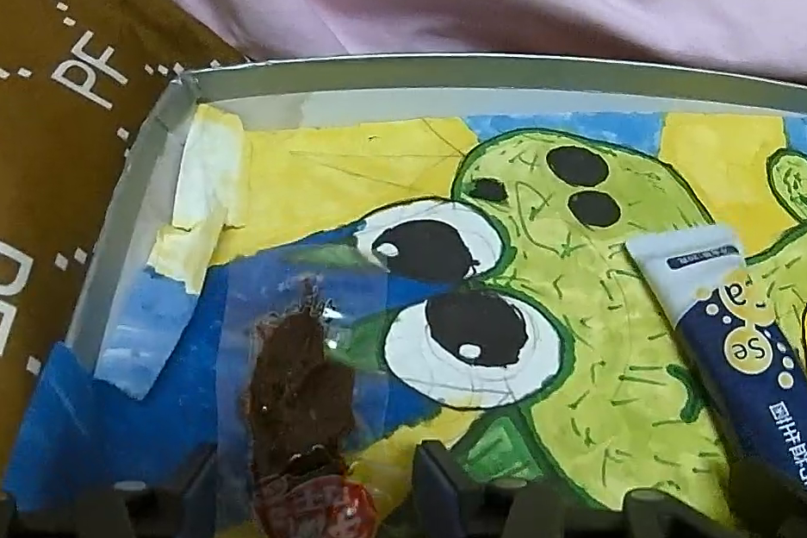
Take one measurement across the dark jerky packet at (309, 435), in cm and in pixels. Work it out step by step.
True size ≈ 2.6 cm
Edge pixels: (251, 445), (353, 429)
Apparent size = sqrt((353 - 251)^2 + (445 - 429)^2) = 103 px
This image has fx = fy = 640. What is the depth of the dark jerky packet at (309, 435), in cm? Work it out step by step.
Depth = focal length * true size / apparent size = 640 * 2.6 / 103 = 16.2 cm
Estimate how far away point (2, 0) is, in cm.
20.5
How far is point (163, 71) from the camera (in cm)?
24.6
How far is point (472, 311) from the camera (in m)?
0.202
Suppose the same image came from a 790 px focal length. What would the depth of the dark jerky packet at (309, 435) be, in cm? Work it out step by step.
Depth = focal length * true size / apparent size = 790 * 2.6 / 103 = 19.9 cm
